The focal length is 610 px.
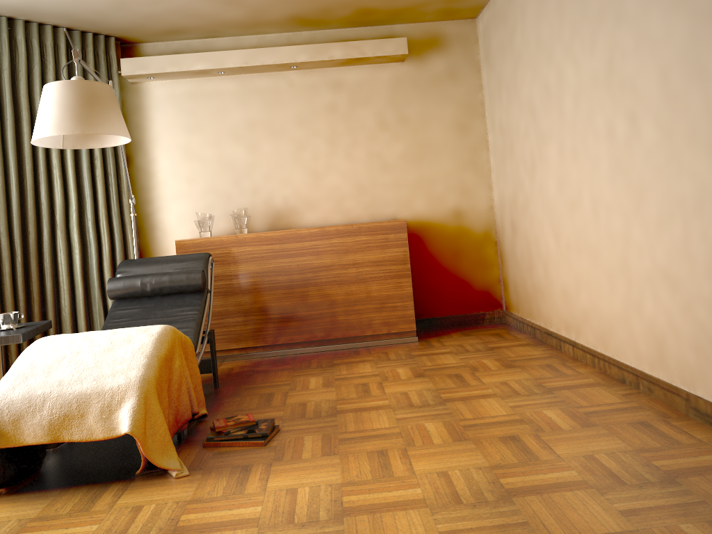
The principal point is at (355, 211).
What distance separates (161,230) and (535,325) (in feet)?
9.50

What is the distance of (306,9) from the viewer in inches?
175

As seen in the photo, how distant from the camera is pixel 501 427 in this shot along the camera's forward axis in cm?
253

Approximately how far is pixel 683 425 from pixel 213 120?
3797 mm

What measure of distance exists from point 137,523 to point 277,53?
11.5 feet

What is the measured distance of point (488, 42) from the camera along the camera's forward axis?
475 cm

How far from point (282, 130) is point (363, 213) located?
930 mm

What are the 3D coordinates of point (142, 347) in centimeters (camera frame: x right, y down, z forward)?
(-89, 56, 255)

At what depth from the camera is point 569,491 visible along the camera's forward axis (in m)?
1.90

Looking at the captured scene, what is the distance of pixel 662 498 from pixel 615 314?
1325 mm

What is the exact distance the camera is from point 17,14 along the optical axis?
4049 millimetres

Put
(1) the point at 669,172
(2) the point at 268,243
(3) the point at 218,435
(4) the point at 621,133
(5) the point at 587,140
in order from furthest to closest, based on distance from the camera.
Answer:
(2) the point at 268,243 > (5) the point at 587,140 > (4) the point at 621,133 > (3) the point at 218,435 > (1) the point at 669,172

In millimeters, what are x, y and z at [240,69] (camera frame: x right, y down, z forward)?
(-887, -1099, 4735)

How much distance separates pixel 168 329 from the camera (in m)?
2.76

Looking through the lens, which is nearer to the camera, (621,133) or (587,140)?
(621,133)

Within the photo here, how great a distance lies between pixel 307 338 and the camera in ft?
14.5

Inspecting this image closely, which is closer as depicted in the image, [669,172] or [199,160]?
[669,172]

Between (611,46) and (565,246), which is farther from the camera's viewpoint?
(565,246)

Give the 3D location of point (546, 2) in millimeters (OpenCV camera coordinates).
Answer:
(1100, -1206, 3540)

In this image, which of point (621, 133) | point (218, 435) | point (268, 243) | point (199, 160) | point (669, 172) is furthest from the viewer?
point (199, 160)

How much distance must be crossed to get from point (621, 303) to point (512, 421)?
2.80 ft

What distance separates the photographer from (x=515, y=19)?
4092 millimetres

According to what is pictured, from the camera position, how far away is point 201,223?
14.8ft
